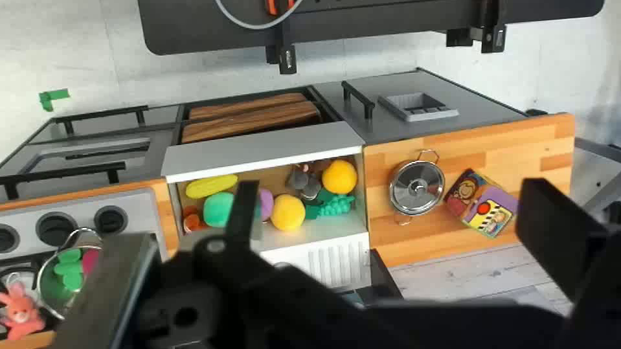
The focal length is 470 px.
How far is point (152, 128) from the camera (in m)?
1.048
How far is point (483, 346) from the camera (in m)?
0.088
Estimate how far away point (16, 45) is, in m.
1.174
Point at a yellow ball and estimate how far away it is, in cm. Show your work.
Pixel: (340, 173)
Endpoints: (332, 192), (347, 162)
Span in the image = sqrt((347 - 332)^2 + (192 - 162)^2) = 34 px
Real span ≈ 6.2 cm
Distance = focal length * real span / span in the image = 470 * 6.2 / 34 = 85.7 cm
